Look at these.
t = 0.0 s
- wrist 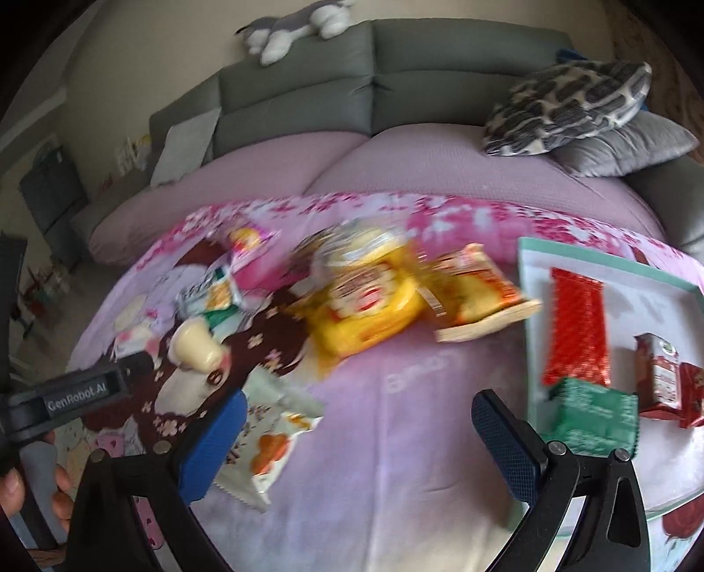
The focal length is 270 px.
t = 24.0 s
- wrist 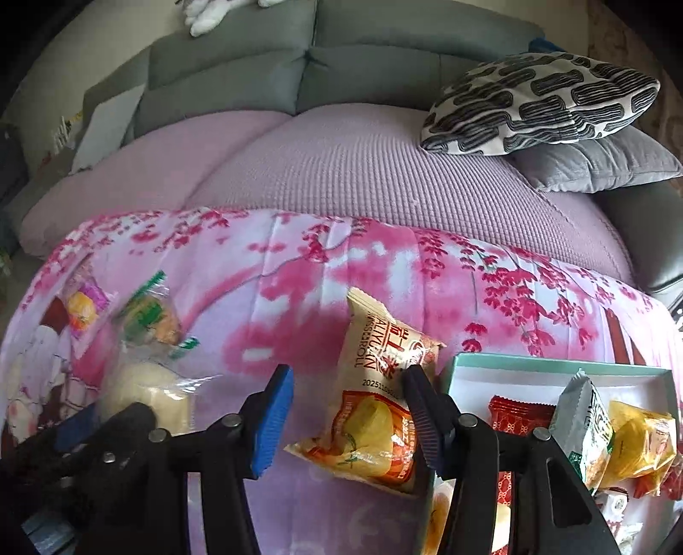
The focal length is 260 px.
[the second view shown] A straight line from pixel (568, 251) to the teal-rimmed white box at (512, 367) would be 0.213 m long.
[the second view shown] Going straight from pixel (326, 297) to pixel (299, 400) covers 0.070 m.
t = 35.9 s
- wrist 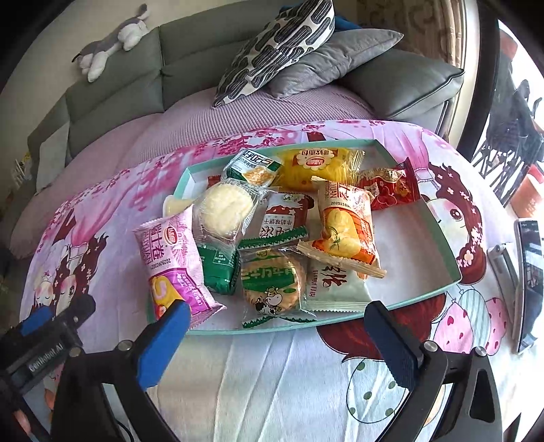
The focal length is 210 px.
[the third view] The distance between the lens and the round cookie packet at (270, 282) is 0.157 m.
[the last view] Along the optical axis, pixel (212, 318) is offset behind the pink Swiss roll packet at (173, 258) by 0.032 m.
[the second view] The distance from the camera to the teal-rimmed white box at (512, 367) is 0.122 m.
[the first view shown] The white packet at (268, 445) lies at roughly 0.137 m from the camera.
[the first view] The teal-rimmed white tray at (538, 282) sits 0.198 m from the camera.
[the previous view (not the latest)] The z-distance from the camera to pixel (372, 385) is 0.107 m.
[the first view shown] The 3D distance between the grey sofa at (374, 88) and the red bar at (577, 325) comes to 0.959 m.
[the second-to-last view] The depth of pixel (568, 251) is 0.219 m.
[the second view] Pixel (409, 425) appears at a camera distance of 0.101 m.
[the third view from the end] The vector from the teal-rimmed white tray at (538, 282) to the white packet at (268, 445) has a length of 0.241 m.
